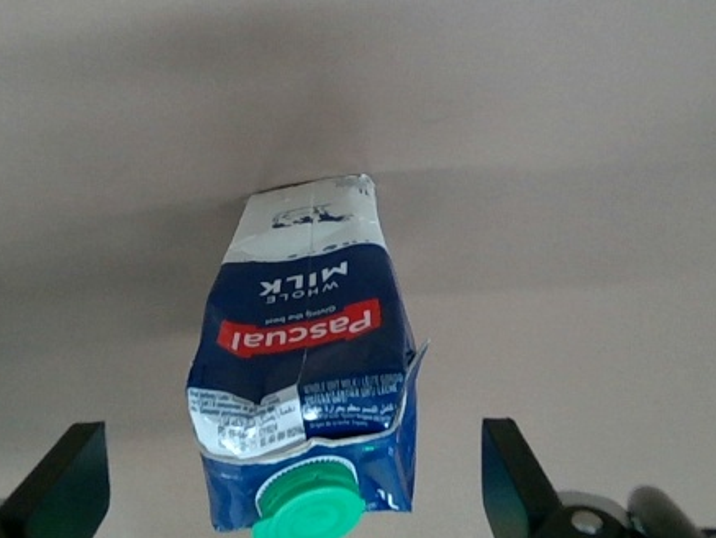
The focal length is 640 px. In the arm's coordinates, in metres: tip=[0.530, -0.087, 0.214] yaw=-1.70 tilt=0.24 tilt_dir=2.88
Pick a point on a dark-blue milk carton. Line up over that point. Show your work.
Dark-blue milk carton: pixel (302, 384)
Where the gripper would land: (302, 364)
Gap right in the picture ≈ 0.001 m
Gap up in the picture ≈ 0.000 m
Picture right, in the arm's axes = (cos(yaw), sin(yaw)) = (cos(-1.70), sin(-1.70)) = (-0.129, -0.992)
Picture up, in the arm's axes = (-sin(yaw), cos(yaw)) = (0.992, -0.129)
Move = gap right × picture right + gap up × picture up = 0.001 × (-0.129, -0.992) + 0.000 × (0.992, -0.129) = (0.000, -0.001) m
New position = tip + move = (0.530, -0.087) + (0.000, -0.001) = (0.530, -0.088) m
Distance to move = √(0.000² + (-0.001)²) = 0.001 m
Lined up before moving (within 0.02 m)? 0.001 < 0.02, so yes
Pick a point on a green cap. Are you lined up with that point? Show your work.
Green cap: pixel (312, 504)
Where the gripper would land: (302, 364)
Gap right in the picture ≈ 0.003 m
Gap up in the picture ≈ -0.034 m
Picture right, in the arm's axes = (cos(yaw), sin(yaw)) = (cos(-1.70), sin(-1.70)) = (-0.129, -0.992)
Picture up, in the arm's axes = (-sin(yaw), cos(yaw)) = (0.992, -0.129)
Move = gap right × picture right + gap up × picture up = 0.003 × (-0.129, -0.992) + (-0.034) × (0.992, -0.129) = (-0.034, 0.001) m
New position = tip + move = (0.530, -0.087) + (-0.034, 0.001) = (0.496, -0.086) m
Distance to move = √((-0.034)² + 0.001²) = 0.034 m
Lined up (within 0.02 m)? 0.034 ≥ 0.02, so no
